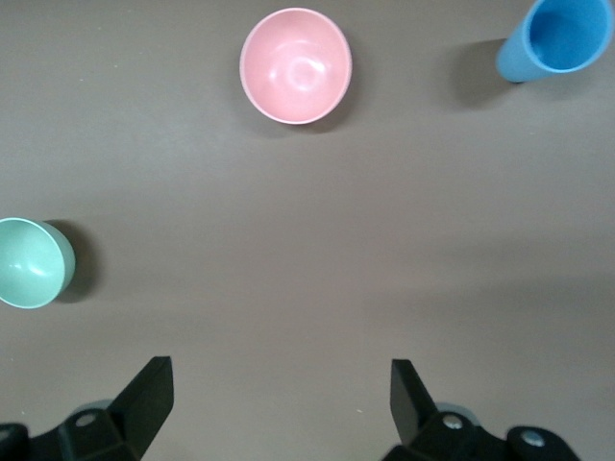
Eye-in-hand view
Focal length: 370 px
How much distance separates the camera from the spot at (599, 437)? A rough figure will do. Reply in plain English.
The depth is 550 millimetres.
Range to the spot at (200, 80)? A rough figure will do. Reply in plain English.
The camera is 522 millimetres from the spot at (200, 80).
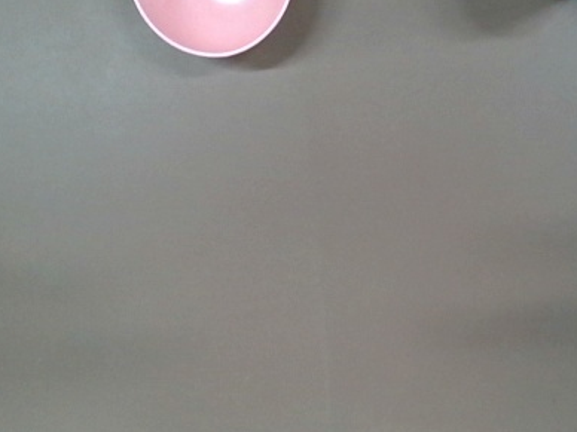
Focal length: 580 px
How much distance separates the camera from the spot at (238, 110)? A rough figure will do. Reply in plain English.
The depth is 540 millimetres.
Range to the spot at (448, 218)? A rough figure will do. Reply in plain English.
The camera is 527 millimetres from the spot at (448, 218).
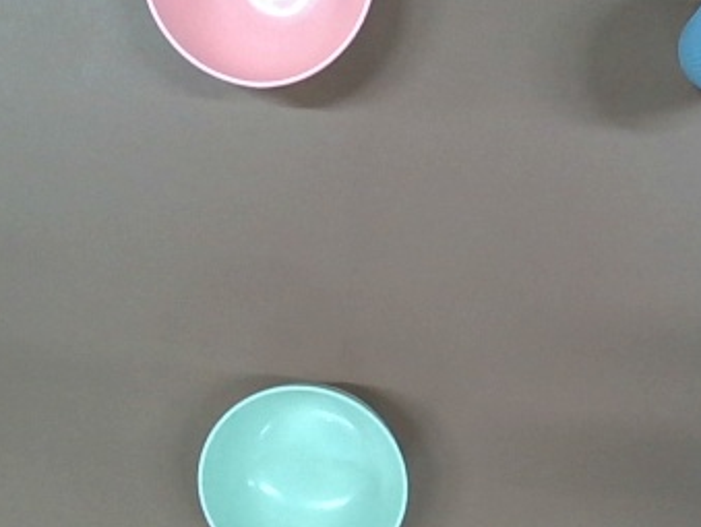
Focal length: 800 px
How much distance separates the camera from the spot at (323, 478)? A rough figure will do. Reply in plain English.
The depth is 564 millimetres.
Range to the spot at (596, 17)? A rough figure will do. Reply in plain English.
The camera is 498 millimetres from the spot at (596, 17).
